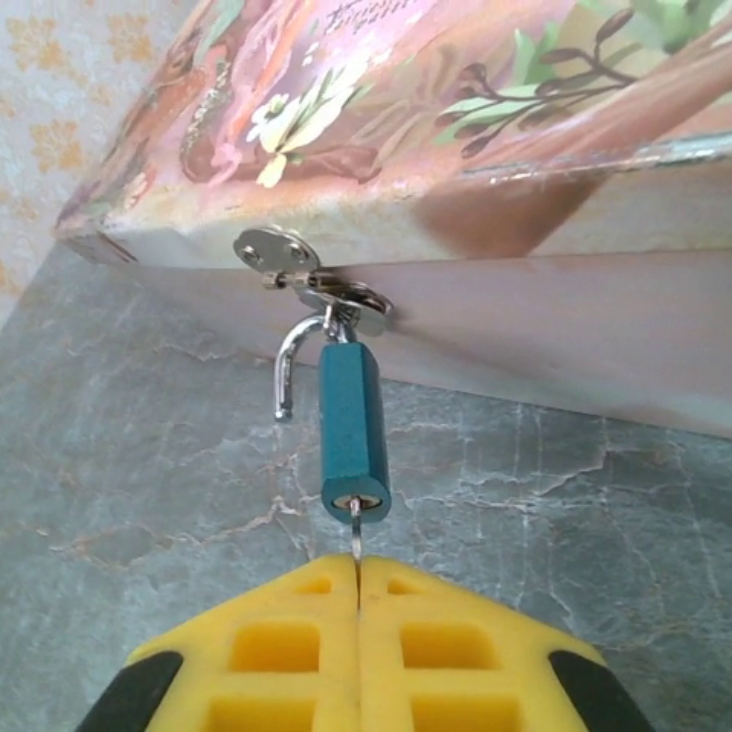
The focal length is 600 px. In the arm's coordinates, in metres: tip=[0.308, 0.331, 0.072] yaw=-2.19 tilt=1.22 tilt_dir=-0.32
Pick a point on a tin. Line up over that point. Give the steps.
Tin: at (479, 92)
Going straight down, the gripper lands at: (525, 644)
Gap right in the picture: about 0.046 m, after correcting for the viewing angle (in raw pixels, the point is left of the landing spot)
Gap up in the picture: about 0.050 m
Picture right, in the arm's axes = (cos(yaw), sin(yaw)) = (cos(-2.19), sin(-2.19)) = (-0.580, -0.814)
Picture up, in the arm's axes = (-sin(yaw), cos(yaw)) = (0.814, -0.580)
Move = gap right * picture right + gap up * picture up = 0.046 * (-0.580, -0.814) + 0.050 * (0.814, -0.580) = (0.014, -0.066) m
Goal = tip + move = (0.308, 0.331) + (0.014, -0.066) = (0.322, 0.265) m
Length of the move = sqrt(0.014^2 + (-0.066)^2) = 0.067 m
Lined up before the move (within 0.02 m)? 0.067 >= 0.02, so no
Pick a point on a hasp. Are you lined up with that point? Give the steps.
Hasp: at (278, 253)
Going straight down, the gripper lands at: (525, 644)
Gap right in the picture: about -0.002 m
Gap up in the picture: about 0.058 m
Picture right, in the arm's axes = (cos(yaw), sin(yaw)) = (cos(-2.19), sin(-2.19)) = (-0.580, -0.814)
Picture up, in the arm's axes = (-sin(yaw), cos(yaw)) = (0.814, -0.580)
Move = gap right * picture right + gap up * picture up = -0.002 * (-0.580, -0.814) + 0.058 * (0.814, -0.580) = (0.048, -0.032) m
Goal = tip + move = (0.308, 0.331) + (0.048, -0.032) = (0.356, 0.299) m
Length of the move = sqrt(0.048^2 + (-0.032)^2) = 0.058 m
Lined up (within 0.02 m)? 0.058 >= 0.02, so no
